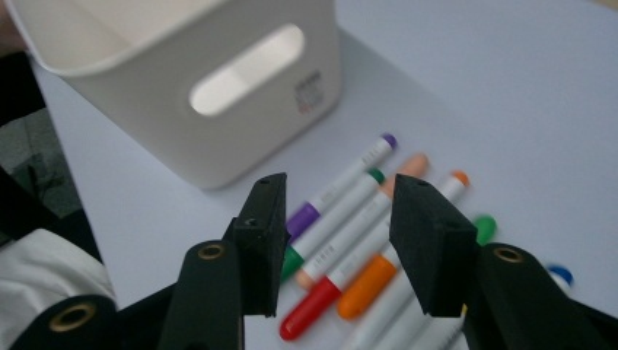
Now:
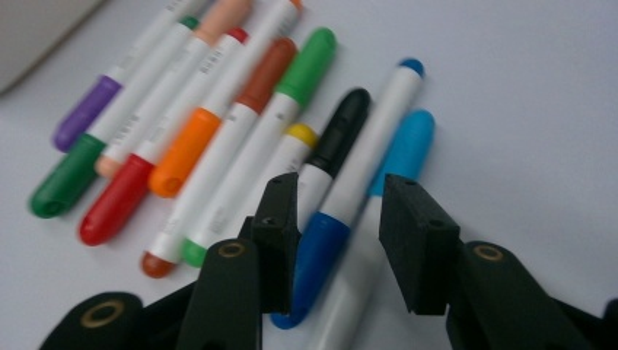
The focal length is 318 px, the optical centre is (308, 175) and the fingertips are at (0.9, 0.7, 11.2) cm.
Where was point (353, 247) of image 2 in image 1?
out of view
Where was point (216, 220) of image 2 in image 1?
out of view
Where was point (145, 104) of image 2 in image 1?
[337, 237]
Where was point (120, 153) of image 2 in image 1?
[315, 273]
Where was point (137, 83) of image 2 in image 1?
[332, 218]
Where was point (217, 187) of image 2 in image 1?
[389, 328]
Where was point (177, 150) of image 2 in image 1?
[359, 286]
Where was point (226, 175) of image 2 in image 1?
[395, 319]
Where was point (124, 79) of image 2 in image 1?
[323, 210]
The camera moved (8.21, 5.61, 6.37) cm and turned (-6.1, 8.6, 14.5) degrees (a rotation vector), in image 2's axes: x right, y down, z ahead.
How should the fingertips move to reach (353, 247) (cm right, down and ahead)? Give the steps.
Match in image 1: out of view, so can't triangulate
Depth by eye ≈ 13.1 cm
Right of the camera = (x - centre x) * depth / focal length = (353 - 308) * 13.1 / 318 = 1.9 cm
Down from the camera = (y - centre y) * depth / focal length = (247 - 175) * 13.1 / 318 = 3.0 cm
From the fingertips = (right, down, depth) - fingertips = (1.9, 3.0, 13.1) - (0.9, 0.7, 11.2) = (1.0, 2.3, 1.9) cm
Would the fingertips close on that exact spot? no
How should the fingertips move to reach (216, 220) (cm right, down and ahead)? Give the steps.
Match in image 1: out of view, so can't triangulate
Depth by eye ≈ 14.1 cm
Right of the camera = (x - centre x) * depth / focal length = (216 - 308) * 14.1 / 318 = -4.1 cm
Down from the camera = (y - centre y) * depth / focal length = (220 - 175) * 14.1 / 318 = 2.0 cm
From the fingertips = (right, down, depth) - fingertips = (-4.1, 2.0, 14.1) - (0.9, 0.7, 11.2) = (-5.0, 1.3, 2.9) cm
Would the fingertips close on that exact spot? no
